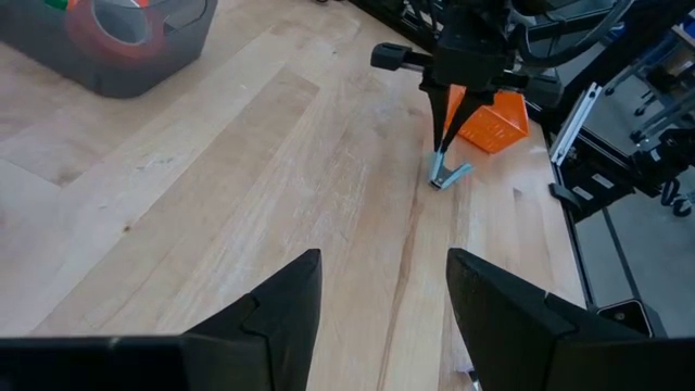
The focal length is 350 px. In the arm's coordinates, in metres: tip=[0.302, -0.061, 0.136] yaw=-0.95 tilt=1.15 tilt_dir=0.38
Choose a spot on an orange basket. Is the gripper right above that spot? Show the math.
Orange basket: pixel (495, 126)
Going straight down, the gripper lands at: (254, 376)
Offset right in the image ≈ 0.243 m
Offset up in the image ≈ 0.318 m
Image right, in the arm's axes = (cos(yaw), sin(yaw)) = (cos(-0.95), sin(-0.95)) = (0.582, -0.813)
Image up, in the arm's axes = (-sin(yaw), cos(yaw)) = (0.813, 0.582)
Move = offset right × image right + offset up × image up = 0.243 × (0.582, -0.813) + 0.318 × (0.813, 0.582) = (0.400, -0.012) m
Target = tip + move = (0.302, -0.061) + (0.400, -0.012) = (0.702, -0.073) m
Length of the move = √(0.400² + (-0.012)²) = 0.400 m
Lined up (within 0.02 m)? 0.400 ≥ 0.02, so no
